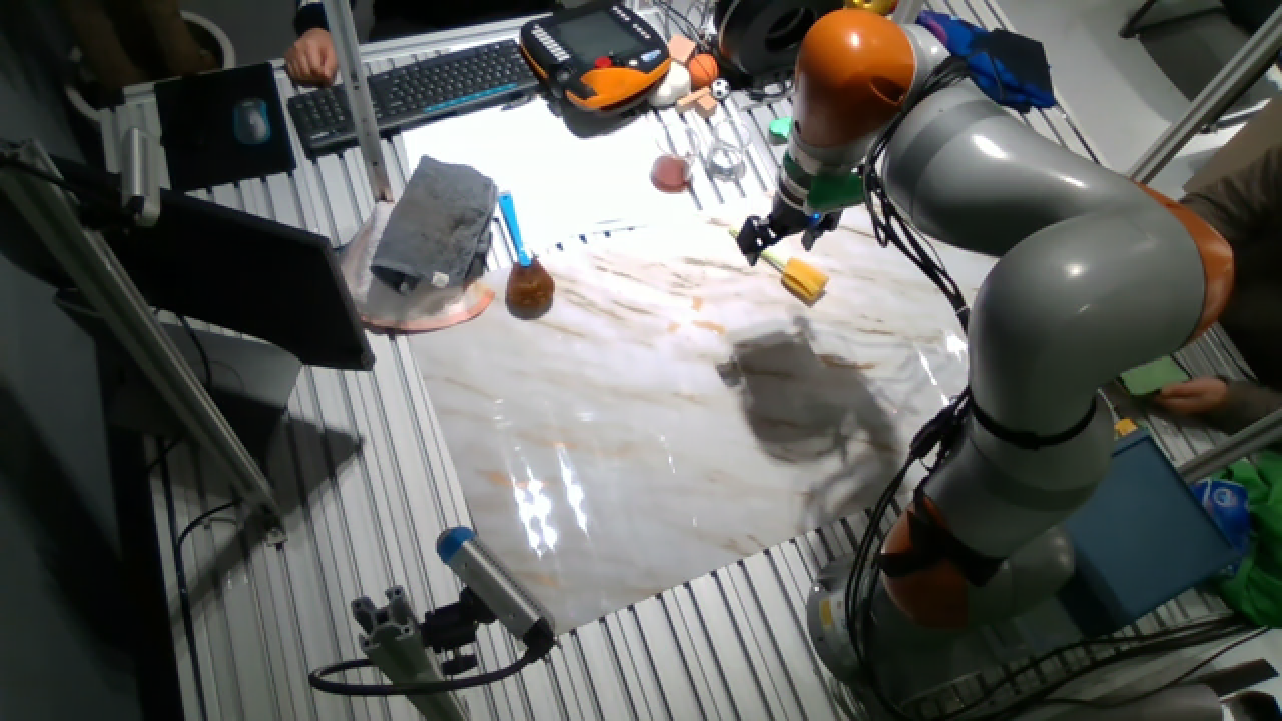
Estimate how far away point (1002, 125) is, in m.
0.829
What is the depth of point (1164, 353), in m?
0.729
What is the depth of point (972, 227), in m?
0.839
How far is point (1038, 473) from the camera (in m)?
0.826
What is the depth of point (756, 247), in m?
1.276
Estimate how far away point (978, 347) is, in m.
0.761
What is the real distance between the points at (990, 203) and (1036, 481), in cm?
25.8
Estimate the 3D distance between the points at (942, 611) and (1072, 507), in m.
0.178
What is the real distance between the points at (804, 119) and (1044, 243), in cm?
38.6
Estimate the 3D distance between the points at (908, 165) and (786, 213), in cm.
34.3
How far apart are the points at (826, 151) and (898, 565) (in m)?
0.474
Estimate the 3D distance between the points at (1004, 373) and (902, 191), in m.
0.228
